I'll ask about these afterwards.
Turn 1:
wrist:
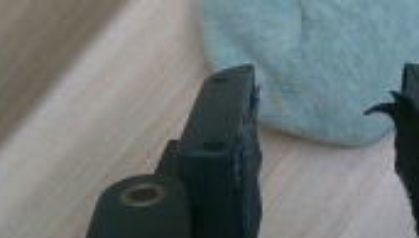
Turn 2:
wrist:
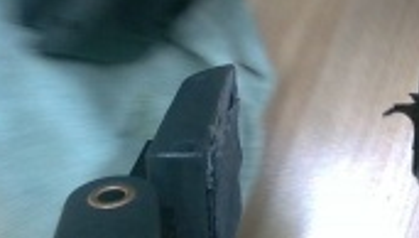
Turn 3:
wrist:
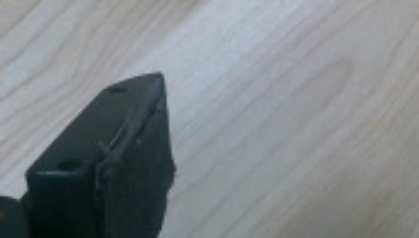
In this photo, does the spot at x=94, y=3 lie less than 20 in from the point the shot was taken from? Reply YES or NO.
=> YES
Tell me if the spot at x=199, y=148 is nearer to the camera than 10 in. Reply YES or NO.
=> YES
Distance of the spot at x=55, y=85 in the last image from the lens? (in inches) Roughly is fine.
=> It's about 6 in away.
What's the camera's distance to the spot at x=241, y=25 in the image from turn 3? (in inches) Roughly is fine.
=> It's roughly 6 in from the lens.
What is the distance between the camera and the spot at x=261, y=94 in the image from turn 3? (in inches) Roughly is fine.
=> Estimated at 6 in.
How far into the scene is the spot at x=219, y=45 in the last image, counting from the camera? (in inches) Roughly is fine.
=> Its depth is about 6 in.
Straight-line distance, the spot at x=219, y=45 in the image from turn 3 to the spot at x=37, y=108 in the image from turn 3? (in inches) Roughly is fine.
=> It's about 2 in.
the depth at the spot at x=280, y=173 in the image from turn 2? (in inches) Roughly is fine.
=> Estimated at 6 in.
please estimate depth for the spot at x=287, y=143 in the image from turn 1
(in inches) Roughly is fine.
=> It's 6 in away.
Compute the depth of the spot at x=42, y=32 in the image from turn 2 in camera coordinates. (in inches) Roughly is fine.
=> Roughly 4 in.
